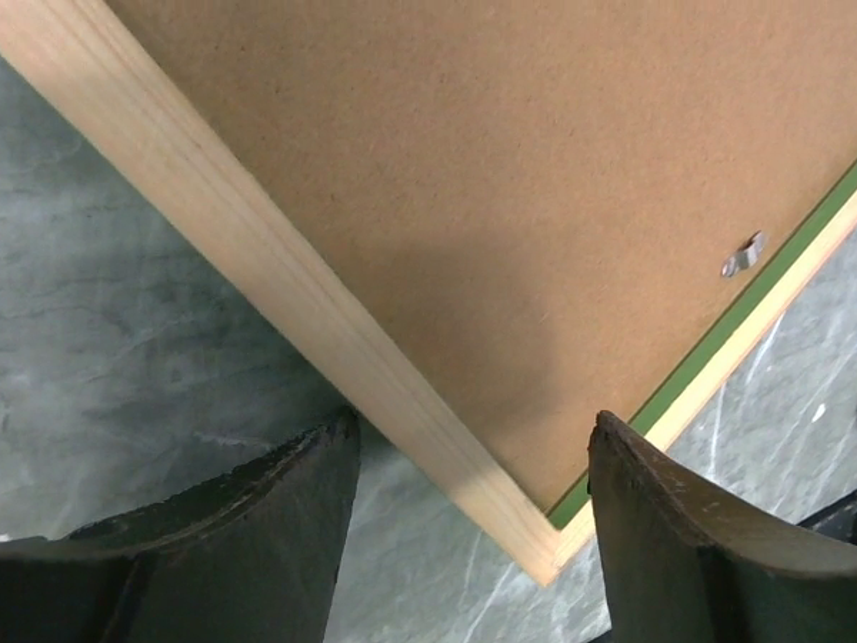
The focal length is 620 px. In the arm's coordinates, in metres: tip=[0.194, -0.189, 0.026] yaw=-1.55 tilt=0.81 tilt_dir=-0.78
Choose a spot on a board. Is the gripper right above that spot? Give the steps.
Board: pixel (470, 179)
Going straight down, the gripper lands at: (471, 418)
Offset right in the picture ≈ 0.005 m
Offset up in the picture ≈ 0.055 m
Picture right, in the arm's axes = (cos(yaw), sin(yaw)) = (cos(-1.55), sin(-1.55)) = (0.021, -1.000)
Picture up, in the arm's axes = (-sin(yaw), cos(yaw)) = (1.000, 0.021)
Move = offset right × picture right + offset up × picture up = 0.005 × (0.021, -1.000) + 0.055 × (1.000, 0.021) = (0.055, -0.004) m
Target = tip + move = (0.194, -0.189) + (0.055, -0.004) = (0.249, -0.193) m
Length of the move = √(0.055² + (-0.004)²) = 0.055 m
Lined up (within 0.02 m)? 0.055 ≥ 0.02, so no
